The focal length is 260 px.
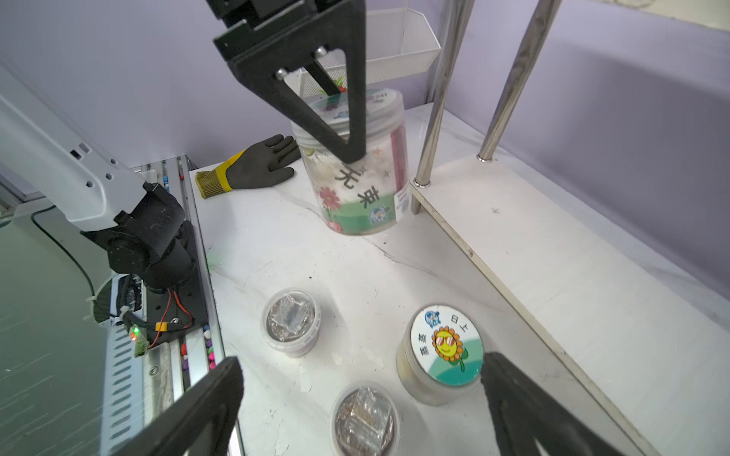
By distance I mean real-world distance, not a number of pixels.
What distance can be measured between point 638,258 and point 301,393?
598 millimetres

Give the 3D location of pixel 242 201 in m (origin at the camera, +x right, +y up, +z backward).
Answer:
(-0.235, 0.039, -0.507)

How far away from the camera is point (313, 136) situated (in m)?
0.150

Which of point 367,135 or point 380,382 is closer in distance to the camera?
point 367,135

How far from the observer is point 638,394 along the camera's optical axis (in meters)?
0.264

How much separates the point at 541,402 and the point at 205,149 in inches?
28.34

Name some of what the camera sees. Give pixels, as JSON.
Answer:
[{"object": "clear plastic pink-flower seed jar", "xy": [364, 197]}]

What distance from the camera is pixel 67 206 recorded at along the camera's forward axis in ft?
0.837

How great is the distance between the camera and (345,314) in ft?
1.224

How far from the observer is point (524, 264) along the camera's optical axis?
14.12 inches

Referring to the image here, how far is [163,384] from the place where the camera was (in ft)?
1.021

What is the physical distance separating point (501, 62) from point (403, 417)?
0.727 m

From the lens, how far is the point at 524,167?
61.1 cm

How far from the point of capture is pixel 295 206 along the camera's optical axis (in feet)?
1.653

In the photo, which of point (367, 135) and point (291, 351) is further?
point (291, 351)

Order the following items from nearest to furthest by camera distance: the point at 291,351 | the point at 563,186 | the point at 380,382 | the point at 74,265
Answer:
the point at 291,351, the point at 380,382, the point at 74,265, the point at 563,186

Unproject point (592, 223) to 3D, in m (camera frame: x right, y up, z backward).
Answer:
(0.456, -0.002, -0.503)

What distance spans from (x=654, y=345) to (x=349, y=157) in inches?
16.12
